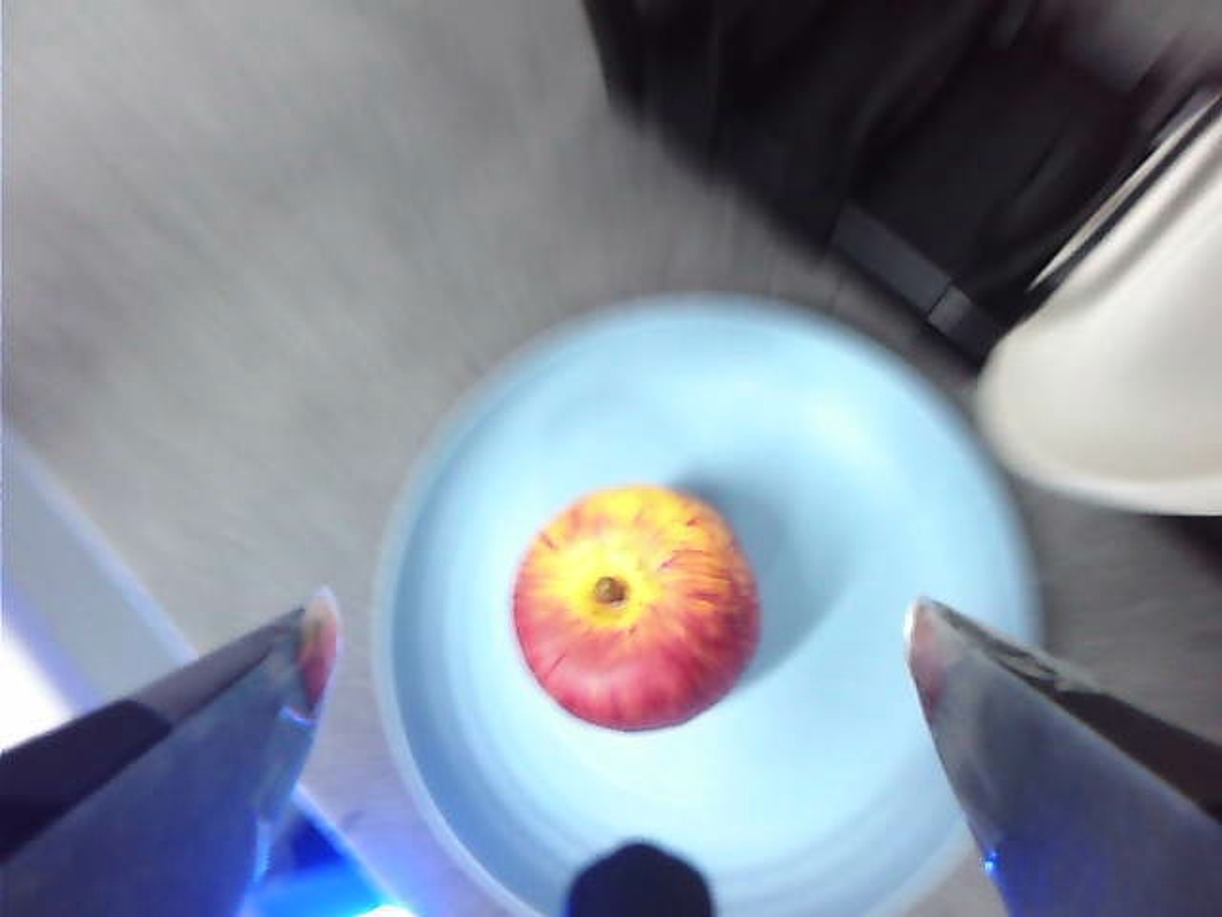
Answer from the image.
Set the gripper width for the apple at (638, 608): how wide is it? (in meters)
Maybe 0.064 m.
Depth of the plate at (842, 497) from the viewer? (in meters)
The plate at (842, 497) sits about 0.282 m away.
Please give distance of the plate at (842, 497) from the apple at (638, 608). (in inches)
My estimate is 3.7 in.
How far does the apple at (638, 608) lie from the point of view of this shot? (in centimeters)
Approximately 22.2 cm.
